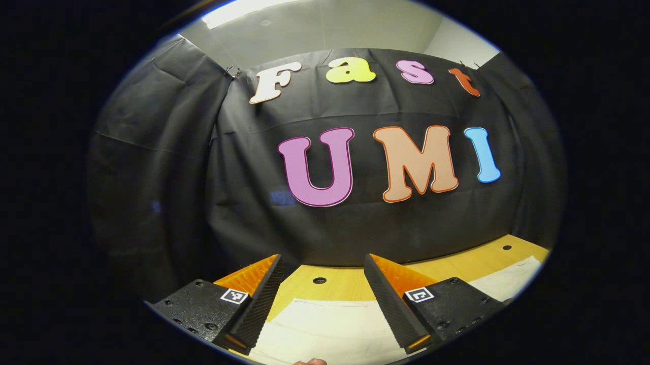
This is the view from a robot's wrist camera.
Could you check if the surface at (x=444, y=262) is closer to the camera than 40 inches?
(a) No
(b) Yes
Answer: b
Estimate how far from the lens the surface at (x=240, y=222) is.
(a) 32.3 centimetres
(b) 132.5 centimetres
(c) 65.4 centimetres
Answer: c
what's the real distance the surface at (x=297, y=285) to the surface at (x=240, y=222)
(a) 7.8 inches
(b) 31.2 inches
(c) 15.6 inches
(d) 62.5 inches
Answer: c
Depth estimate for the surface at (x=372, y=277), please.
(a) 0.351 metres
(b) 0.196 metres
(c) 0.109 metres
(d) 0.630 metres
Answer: c
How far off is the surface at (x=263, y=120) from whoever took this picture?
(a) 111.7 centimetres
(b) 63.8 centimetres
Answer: b
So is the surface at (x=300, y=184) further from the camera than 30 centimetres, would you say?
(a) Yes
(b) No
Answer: a
